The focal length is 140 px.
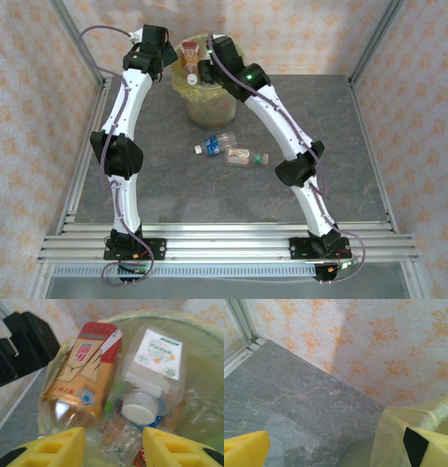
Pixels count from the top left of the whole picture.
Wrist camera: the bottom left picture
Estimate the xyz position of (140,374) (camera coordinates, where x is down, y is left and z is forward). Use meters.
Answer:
(-0.009, -0.032, 0.164)

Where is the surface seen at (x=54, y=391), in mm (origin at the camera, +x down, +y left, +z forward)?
(9, 55, 128)

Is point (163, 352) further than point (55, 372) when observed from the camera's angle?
Yes

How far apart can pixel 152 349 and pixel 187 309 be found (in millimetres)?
188

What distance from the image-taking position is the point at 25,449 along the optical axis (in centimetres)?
6.2

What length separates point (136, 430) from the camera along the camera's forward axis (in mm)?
200

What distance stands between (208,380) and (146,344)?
0.328 ft

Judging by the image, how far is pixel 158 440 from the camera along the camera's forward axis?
71 mm

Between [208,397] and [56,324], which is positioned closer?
[208,397]

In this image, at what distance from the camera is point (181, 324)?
8.32 inches

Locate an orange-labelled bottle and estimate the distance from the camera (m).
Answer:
(85, 372), 0.141 m

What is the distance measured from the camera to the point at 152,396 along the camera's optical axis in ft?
0.51

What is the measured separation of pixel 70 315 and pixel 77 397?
37.5 cm

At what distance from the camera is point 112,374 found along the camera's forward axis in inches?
6.57

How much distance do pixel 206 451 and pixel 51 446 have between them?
7.4 cm

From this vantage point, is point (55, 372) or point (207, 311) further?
point (207, 311)

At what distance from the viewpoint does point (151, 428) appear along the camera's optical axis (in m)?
0.09

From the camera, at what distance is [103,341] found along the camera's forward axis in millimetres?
170
